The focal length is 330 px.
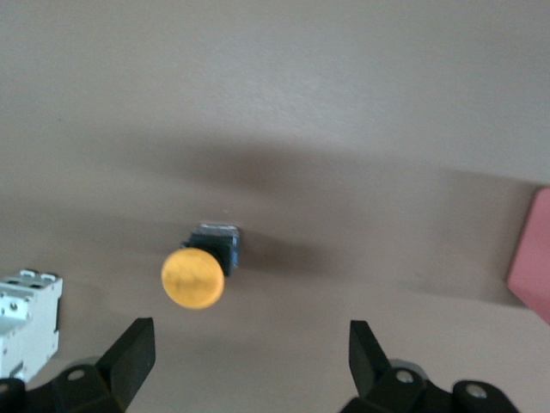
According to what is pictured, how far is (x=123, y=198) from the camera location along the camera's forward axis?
0.269m

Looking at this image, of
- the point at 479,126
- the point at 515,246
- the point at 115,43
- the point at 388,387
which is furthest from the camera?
the point at 515,246

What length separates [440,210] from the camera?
0.278 m

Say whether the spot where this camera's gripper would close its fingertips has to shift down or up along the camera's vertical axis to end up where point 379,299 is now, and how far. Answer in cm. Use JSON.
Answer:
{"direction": "down", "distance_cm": 2.2}

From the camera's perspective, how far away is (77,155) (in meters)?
0.260

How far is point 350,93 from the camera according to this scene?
0.256 meters

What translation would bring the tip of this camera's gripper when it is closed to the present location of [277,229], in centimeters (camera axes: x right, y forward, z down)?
(1.1, 11.4, -4.2)

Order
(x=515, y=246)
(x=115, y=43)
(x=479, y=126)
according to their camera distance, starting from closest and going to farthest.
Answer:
1. (x=115, y=43)
2. (x=479, y=126)
3. (x=515, y=246)

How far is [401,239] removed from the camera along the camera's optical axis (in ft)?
0.928

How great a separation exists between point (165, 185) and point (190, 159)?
30 mm

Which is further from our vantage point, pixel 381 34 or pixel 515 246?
pixel 515 246

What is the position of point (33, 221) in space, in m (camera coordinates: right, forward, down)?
(-0.200, 0.271, 0.011)

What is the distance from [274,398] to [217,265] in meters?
0.186

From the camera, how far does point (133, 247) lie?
0.278 meters

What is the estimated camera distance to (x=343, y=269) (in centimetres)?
28.8

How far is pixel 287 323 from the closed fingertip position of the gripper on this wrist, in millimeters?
142

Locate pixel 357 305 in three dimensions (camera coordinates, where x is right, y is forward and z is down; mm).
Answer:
(71, 295, 86)

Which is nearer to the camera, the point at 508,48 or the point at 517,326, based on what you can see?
the point at 508,48

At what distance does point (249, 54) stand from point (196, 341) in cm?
24.6

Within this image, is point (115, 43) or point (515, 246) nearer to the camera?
point (115, 43)

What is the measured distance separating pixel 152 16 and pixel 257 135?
11.4cm

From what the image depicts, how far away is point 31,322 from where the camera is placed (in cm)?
25.2

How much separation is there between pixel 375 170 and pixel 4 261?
318 mm

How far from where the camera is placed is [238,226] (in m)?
0.277

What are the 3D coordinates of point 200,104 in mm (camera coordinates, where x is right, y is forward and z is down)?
(-59, 255, -79)

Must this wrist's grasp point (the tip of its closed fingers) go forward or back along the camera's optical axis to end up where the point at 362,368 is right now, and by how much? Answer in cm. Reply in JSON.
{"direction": "back", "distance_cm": 3.8}

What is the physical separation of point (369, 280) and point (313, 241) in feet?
0.202
